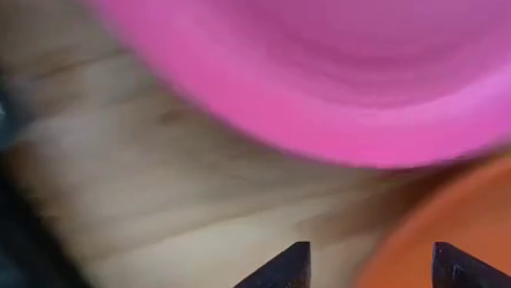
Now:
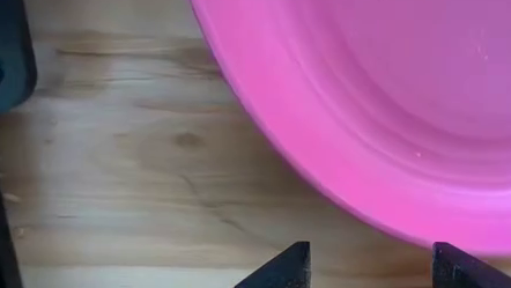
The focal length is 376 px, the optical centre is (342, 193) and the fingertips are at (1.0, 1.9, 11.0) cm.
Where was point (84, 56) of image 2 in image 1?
[55, 73]
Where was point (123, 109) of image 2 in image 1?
[107, 107]
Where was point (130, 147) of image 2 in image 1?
[125, 138]
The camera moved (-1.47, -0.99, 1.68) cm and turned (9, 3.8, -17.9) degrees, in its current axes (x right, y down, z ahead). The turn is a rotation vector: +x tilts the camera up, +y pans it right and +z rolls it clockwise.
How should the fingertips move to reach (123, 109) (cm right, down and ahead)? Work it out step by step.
Match in image 1: (107, 107)
Lens distortion: small
Without the rotation = (107, 107) rotated by (-9, -3.8, 17.9) degrees = (111, 93)
Disparity in y = 93 − 109 = -16 px
Pixels from centre = 93 − 193 = -100 px
Depth = (focal length × move down − pixels from centre × move ahead) ÷ disparity = (376 × (-0.99) − (-100) × 1.68) ÷ (-16) = (-372.24 − (-168)) ÷ (-16) = -204.24 ÷ (-16) = 12.8 cm
Right of the camera ≈ -7.6 cm
Down from the camera ≈ -2.9 cm
From the fingertips = (right, down, depth) − fingertips = (-7.6, -2.9, 12.8) − (1.0, 1.9, 11.0) = (-8.6, -4.8, 1.8) cm
Would the fingertips close on that exact spot? no
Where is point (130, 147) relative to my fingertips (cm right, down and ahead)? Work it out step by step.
Match in image 1: (125, 138)
Lens distortion: small
Without the rotation = (125, 138) rotated by (-9, -3.8, 17.9) degrees = (116, 127)
Disparity in y = 127 − 147 = -20 px
Pixels from centre = 127 − 193 = -66 px
Depth = (focal length × move down − pixels from centre × move ahead) ÷ disparity = (376 × (-0.99) − (-66) × 1.68) ÷ (-20) = (-372.24 − (-110.88)) ÷ (-20) = -261.36 ÷ (-20) = 13.1 cm
Right of the camera = (x − centre x) × depth ÷ focal length = (130 − 342) × 13.1 ÷ 376 = -7.4 cm
Down from the camera = (y − centre y) × depth ÷ focal length = (147 − 193) × 13.1 ÷ 376 = -1.6 cm
From the fingertips = (right, down, depth) − fingertips = (-7.4, -1.6, 13.1) − (1.0, 1.9, 11.0) = (-8.4, -3.5, 2.1) cm
Would the fingertips close on that exact spot? no
